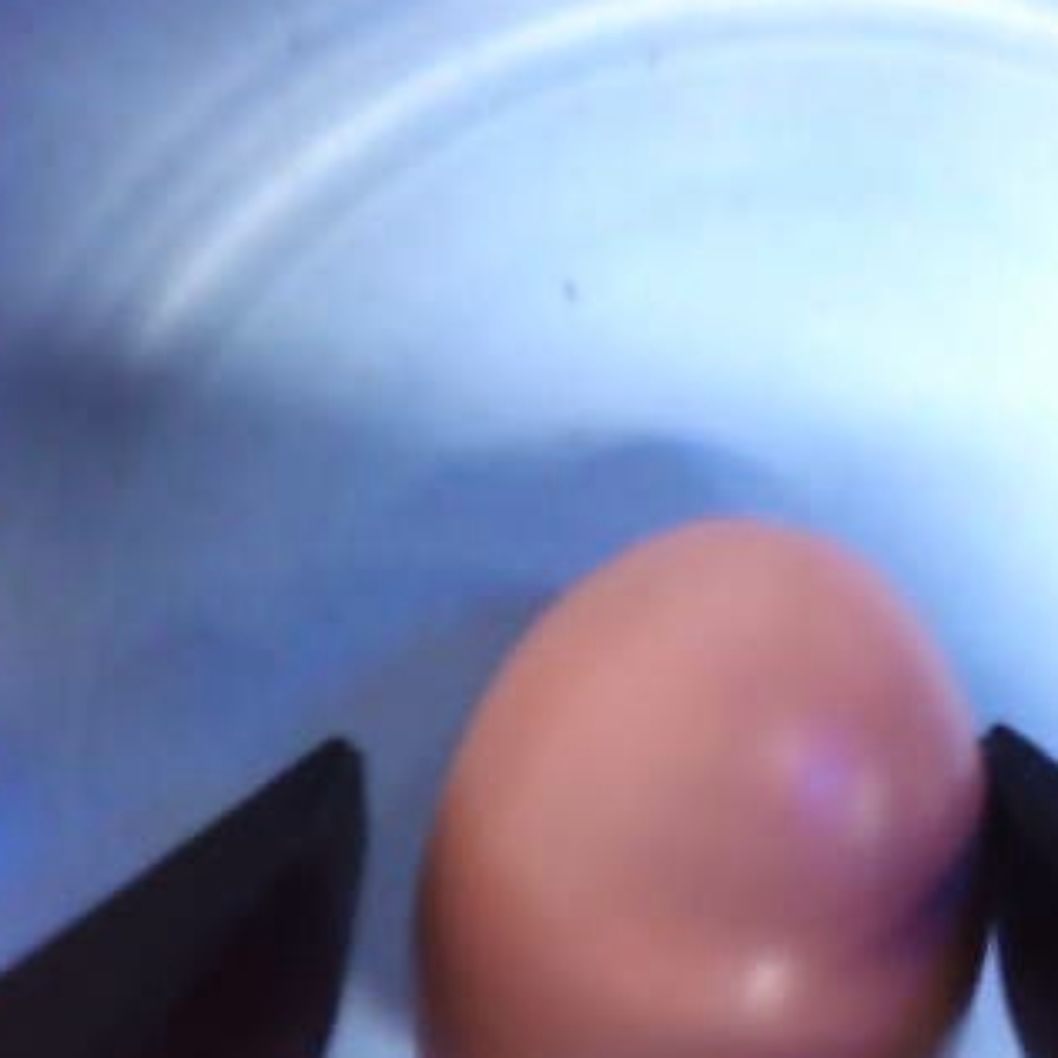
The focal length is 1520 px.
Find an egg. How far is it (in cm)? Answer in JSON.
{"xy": [698, 929], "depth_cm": 10.0}
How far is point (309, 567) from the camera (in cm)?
15.8
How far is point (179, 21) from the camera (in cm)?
14.7
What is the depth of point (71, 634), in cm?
14.9
